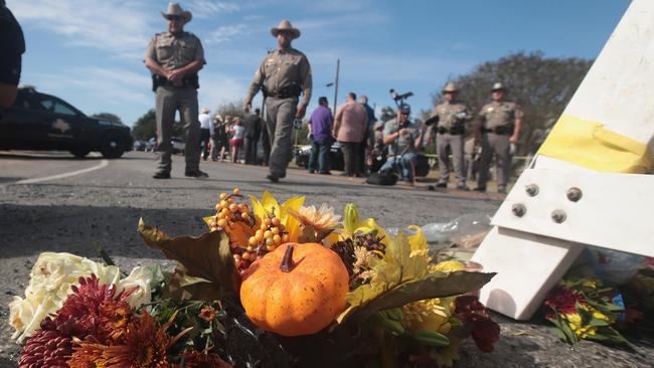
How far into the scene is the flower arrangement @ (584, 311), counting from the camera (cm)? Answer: 74.2 centimeters
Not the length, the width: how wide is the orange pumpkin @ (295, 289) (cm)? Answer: 7.9 centimeters
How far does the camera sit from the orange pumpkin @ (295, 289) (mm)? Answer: 510 millimeters
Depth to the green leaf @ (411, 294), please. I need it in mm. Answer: 516 millimeters
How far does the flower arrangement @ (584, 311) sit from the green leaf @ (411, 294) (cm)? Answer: 33.5 centimeters
